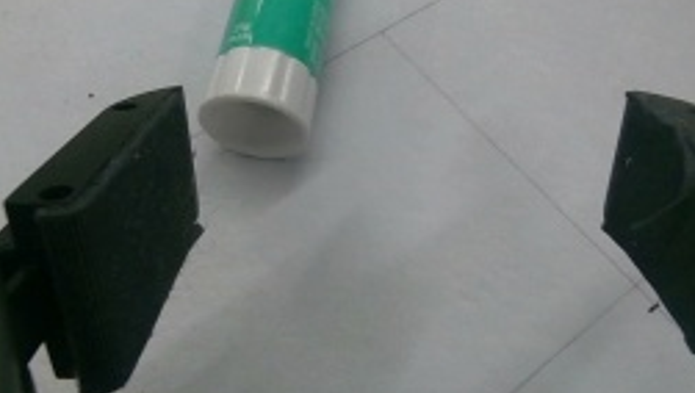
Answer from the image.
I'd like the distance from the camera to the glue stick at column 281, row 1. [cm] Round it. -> The camera sees the glue stick at column 281, row 1 at a depth of 14 cm.
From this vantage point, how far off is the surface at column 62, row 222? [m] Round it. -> The range from the camera to the surface at column 62, row 222 is 0.07 m.
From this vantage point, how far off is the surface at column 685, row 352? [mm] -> Relative to the camera, the surface at column 685, row 352 sits at a depth of 125 mm.
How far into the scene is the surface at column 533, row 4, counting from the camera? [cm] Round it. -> The estimated depth of the surface at column 533, row 4 from the camera is 17 cm.
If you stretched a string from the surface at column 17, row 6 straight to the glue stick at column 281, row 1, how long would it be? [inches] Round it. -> The actual distance between the surface at column 17, row 6 and the glue stick at column 281, row 1 is close to 3 in.
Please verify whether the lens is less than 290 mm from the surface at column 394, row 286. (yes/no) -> yes
